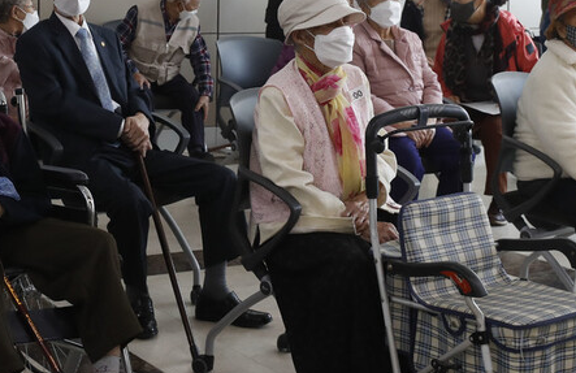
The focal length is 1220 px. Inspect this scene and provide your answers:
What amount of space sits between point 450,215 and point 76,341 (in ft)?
3.24

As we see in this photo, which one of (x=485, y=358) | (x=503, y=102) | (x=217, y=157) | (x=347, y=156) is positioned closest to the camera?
(x=485, y=358)

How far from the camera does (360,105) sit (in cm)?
346

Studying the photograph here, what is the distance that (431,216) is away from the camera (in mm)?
3085

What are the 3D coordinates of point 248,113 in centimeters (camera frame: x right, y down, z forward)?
(-11, -21, 346)

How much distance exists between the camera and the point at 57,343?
3.06m

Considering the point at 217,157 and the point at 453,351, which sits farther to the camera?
the point at 217,157

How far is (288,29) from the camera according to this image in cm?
338

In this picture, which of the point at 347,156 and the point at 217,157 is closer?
the point at 347,156

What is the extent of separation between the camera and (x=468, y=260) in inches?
123

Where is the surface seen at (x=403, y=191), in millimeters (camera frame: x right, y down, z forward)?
(378, 16, 4016)

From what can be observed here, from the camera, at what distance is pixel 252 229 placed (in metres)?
5.20

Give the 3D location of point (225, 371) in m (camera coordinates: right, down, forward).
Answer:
(-0.18, 0.54, 3.60)

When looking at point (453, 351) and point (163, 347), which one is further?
point (163, 347)

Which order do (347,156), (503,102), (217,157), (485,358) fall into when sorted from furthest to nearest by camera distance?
1. (217,157)
2. (503,102)
3. (347,156)
4. (485,358)

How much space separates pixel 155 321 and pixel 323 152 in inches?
39.8

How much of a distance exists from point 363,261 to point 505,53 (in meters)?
2.54

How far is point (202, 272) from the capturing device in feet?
15.3

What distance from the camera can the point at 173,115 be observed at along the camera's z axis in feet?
22.3

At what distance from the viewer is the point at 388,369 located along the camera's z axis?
317cm

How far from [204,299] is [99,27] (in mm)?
966

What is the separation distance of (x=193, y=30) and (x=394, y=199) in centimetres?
238

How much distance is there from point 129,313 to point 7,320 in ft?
0.93
